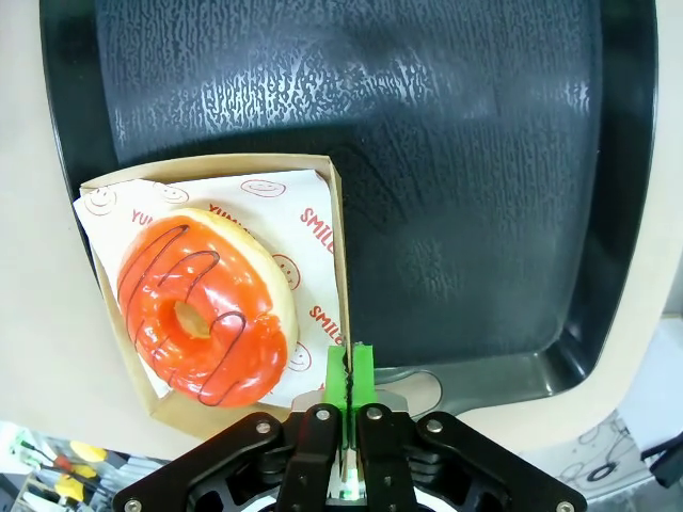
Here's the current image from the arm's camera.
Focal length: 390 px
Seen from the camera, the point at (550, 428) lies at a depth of 27.7 cm.
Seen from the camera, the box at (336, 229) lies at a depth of 14.4 cm.
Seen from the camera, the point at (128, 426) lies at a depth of 27.8 cm.
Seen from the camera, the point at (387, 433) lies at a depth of 9.3 cm.
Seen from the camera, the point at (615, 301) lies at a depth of 18.1 cm.
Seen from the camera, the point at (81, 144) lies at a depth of 15.1 cm.
